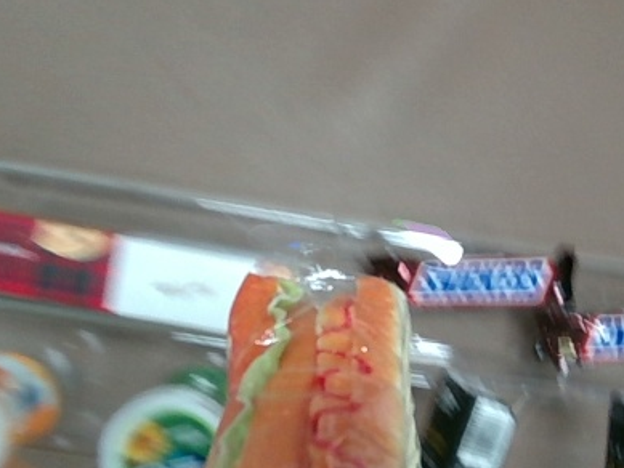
Q: Does the sandwich @ (312, 444) appear closer to the camera than the spot at (244, 234) in this picture?
A: Yes.
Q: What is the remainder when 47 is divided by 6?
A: The remainder is 5, because 6 times 7 is 42 and 47 minus 42 is 5.
Q: Judging by depth only, is the spot at (352, 292) nearer to the viewer than the spot at (207, 345)?
A: Yes.
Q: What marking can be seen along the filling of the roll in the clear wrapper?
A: A wavy red line that looks like sauce runs along the filling.
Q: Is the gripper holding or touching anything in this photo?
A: No gripper fingers are visible, so it isn't clear whether anything is being held or touched.
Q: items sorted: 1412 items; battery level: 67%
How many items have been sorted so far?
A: 1412 items
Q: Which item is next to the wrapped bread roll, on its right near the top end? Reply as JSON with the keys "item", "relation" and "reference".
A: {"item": "Snickers bar", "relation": "next to, on the right", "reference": "wrapped bread roll"}
